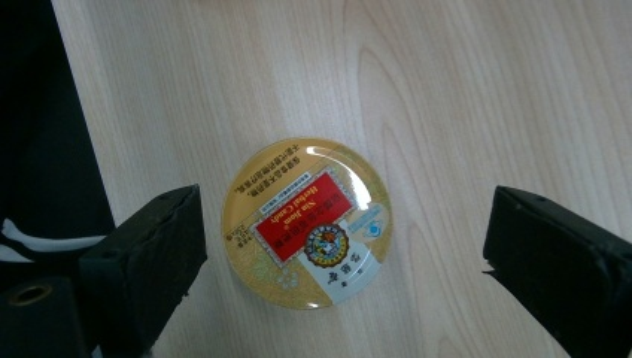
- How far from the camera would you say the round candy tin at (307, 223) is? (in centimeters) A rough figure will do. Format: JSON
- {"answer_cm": 13}
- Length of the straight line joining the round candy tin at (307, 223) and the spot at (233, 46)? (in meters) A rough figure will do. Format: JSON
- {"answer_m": 0.09}
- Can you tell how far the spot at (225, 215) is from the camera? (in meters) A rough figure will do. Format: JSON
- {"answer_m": 0.13}
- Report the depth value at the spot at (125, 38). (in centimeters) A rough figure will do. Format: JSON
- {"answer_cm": 15}
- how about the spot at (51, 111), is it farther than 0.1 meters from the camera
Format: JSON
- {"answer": true}
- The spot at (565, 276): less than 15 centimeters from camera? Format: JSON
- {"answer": true}
